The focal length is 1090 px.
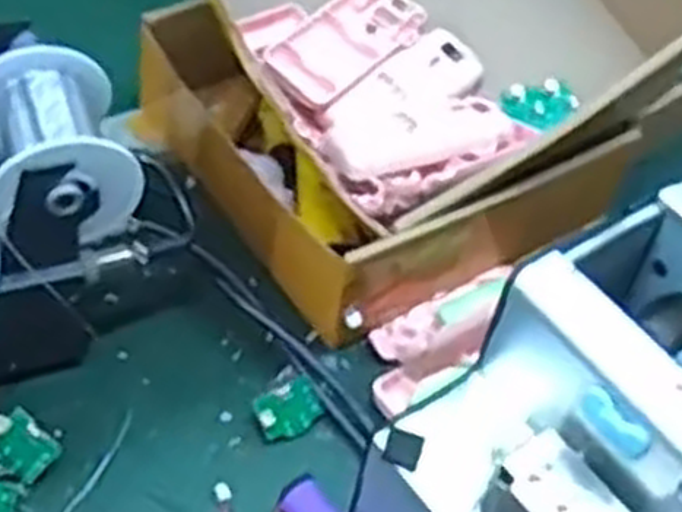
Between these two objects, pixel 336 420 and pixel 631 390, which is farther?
pixel 336 420

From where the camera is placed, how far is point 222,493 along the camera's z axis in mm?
502

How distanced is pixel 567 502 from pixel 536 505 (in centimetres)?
1.2

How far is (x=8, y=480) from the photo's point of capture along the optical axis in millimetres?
487

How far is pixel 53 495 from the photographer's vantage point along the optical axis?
49.1cm

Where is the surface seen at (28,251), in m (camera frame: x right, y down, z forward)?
(-0.133, -0.002, 0.469)

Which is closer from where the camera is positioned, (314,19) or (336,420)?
(336,420)

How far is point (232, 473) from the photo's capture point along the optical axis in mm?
511

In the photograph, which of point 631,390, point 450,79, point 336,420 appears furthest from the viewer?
point 450,79

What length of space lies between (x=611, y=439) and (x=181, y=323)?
0.243 m

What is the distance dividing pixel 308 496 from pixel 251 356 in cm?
9.3

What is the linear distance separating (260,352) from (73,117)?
154mm

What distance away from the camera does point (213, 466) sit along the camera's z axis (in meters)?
0.511

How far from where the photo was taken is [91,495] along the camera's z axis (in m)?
0.494

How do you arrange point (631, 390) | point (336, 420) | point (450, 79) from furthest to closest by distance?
point (450, 79), point (336, 420), point (631, 390)

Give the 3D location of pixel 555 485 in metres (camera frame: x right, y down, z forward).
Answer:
(0.079, 0.084, 0.410)

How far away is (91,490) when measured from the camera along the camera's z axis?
49.5 cm

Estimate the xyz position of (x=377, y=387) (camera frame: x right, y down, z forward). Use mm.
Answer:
(18, 63, 535)

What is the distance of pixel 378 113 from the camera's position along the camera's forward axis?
570 mm

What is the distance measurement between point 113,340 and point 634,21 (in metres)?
0.324

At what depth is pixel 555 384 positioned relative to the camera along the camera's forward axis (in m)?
0.443

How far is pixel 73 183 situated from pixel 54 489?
0.139 metres
